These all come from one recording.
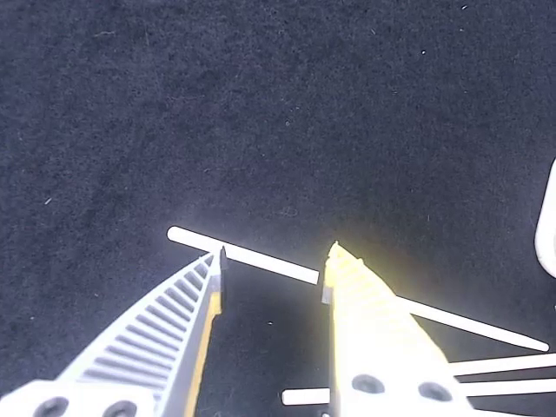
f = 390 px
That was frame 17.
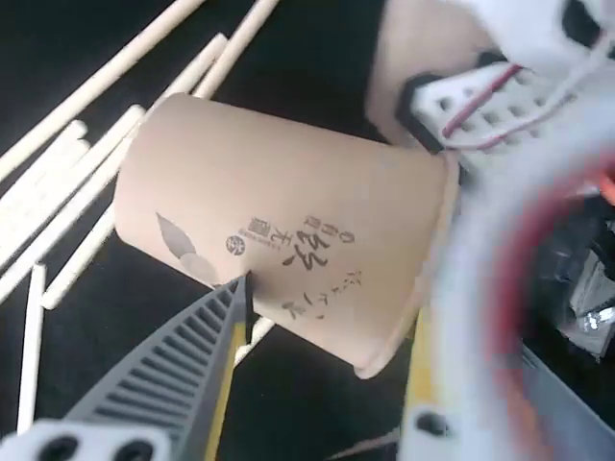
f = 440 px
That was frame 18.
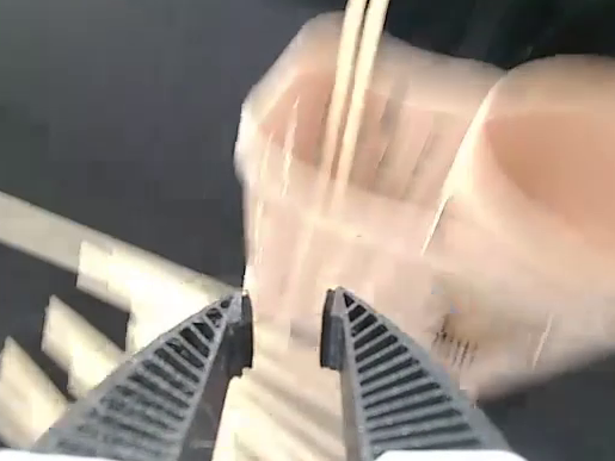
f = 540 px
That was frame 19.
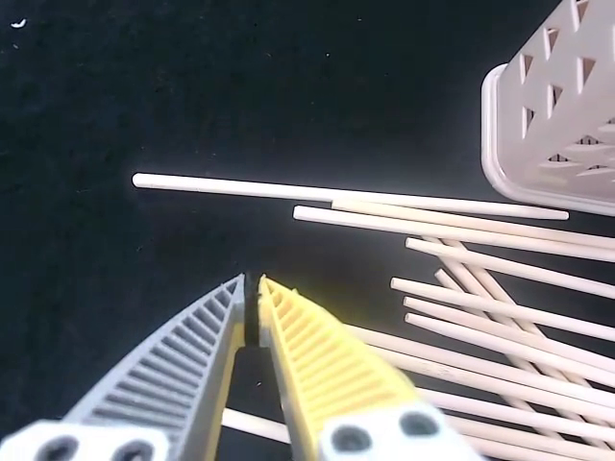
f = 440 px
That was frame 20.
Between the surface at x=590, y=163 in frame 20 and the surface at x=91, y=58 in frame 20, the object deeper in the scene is the surface at x=91, y=58 in frame 20.
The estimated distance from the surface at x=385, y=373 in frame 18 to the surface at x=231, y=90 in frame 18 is 13.4 cm.
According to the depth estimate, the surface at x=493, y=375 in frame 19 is 29.8 cm from the camera.
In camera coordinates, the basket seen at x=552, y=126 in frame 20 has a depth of 16.7 cm.
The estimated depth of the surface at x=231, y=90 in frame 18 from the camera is 17.1 cm.
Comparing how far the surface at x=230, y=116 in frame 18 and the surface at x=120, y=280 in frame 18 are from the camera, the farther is the surface at x=120, y=280 in frame 18.
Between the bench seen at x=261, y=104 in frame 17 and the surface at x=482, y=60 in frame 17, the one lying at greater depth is the surface at x=482, y=60 in frame 17.
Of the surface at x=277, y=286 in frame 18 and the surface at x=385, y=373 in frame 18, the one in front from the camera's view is the surface at x=277, y=286 in frame 18.
